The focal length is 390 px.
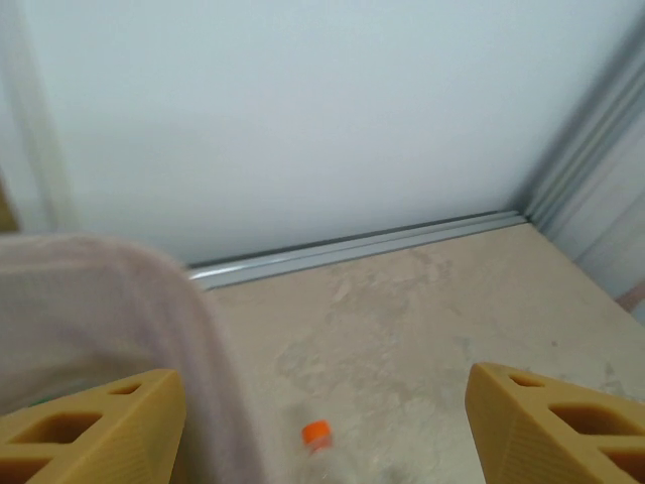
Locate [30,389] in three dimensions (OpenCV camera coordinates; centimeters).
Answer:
(-20.0, 10.4, 27.0)

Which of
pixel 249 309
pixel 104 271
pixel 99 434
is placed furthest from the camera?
pixel 249 309

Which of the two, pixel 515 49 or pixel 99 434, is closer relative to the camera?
pixel 99 434

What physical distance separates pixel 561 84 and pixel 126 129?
0.752m

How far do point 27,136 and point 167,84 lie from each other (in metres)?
0.161

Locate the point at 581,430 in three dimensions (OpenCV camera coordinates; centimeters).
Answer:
(4.8, 3.5, 7.1)

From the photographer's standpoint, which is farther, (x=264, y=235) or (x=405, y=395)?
(x=264, y=235)

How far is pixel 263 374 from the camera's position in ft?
1.604

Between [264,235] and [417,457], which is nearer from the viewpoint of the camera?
[417,457]

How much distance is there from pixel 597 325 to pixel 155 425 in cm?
80.5

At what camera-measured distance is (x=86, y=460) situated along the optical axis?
58mm

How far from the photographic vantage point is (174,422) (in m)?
0.089

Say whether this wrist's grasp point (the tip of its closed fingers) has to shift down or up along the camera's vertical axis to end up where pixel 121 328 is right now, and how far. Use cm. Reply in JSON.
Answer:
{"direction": "down", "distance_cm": 2.5}

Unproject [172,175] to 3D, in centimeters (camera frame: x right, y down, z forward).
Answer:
(-19.7, -8.6, 53.0)

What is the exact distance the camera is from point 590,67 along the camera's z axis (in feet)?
2.392

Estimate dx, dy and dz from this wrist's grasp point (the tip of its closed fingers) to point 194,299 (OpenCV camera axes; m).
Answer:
(-0.067, -0.002, 0.114)

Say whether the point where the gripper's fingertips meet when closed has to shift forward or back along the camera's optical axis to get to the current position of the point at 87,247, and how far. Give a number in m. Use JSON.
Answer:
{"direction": "forward", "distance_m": 0.116}

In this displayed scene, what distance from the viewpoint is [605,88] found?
2.461 ft

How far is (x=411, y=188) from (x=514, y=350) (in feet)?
1.102

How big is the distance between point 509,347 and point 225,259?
0.478 m

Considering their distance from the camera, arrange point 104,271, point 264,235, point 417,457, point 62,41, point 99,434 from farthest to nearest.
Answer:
point 264,235 → point 417,457 → point 62,41 → point 104,271 → point 99,434

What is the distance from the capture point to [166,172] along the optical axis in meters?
0.523

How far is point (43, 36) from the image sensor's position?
368mm

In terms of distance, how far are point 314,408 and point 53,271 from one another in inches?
13.69

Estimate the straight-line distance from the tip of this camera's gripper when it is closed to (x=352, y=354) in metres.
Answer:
0.461

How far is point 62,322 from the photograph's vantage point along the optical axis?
243 millimetres

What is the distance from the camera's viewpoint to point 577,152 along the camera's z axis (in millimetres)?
815
